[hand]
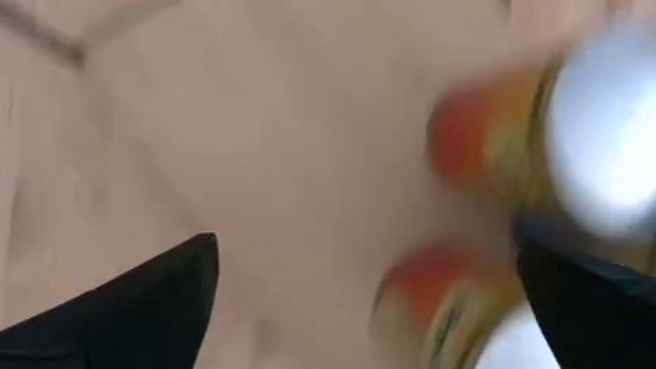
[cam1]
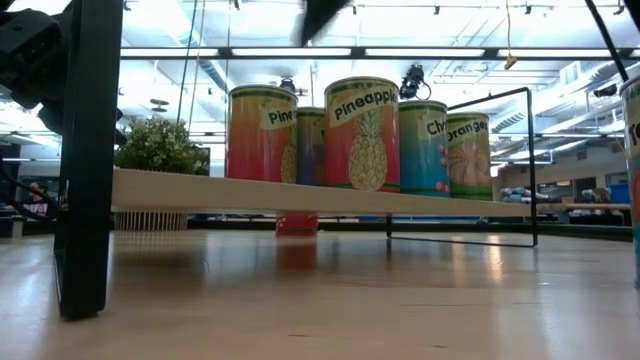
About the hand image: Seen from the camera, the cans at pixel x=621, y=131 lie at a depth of 14.0 centimetres.
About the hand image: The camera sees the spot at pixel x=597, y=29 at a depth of 29.9 centimetres.
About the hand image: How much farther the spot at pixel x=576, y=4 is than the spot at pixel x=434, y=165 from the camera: 6.5 centimetres.
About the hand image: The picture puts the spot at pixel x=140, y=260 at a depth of 25.1 centimetres.
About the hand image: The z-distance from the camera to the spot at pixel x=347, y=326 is 22.4 centimetres.
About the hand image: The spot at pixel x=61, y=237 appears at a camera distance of 24.3 centimetres.
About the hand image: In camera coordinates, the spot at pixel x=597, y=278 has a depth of 7.9 centimetres.
